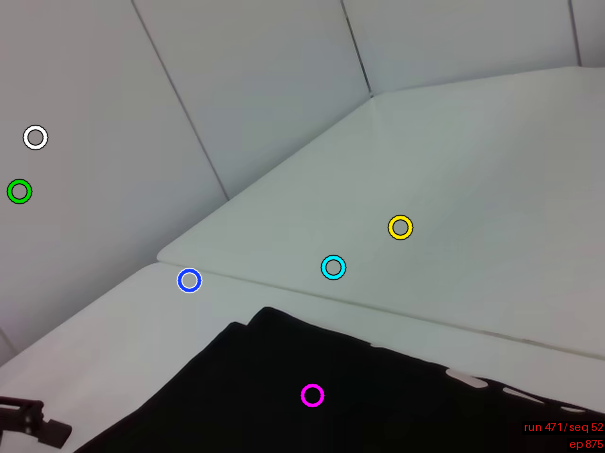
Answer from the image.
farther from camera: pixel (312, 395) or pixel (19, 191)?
pixel (19, 191)
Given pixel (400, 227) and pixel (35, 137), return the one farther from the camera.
pixel (35, 137)
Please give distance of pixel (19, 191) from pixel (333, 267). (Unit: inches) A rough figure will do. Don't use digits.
seventeen inches
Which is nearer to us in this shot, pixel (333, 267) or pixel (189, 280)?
pixel (333, 267)
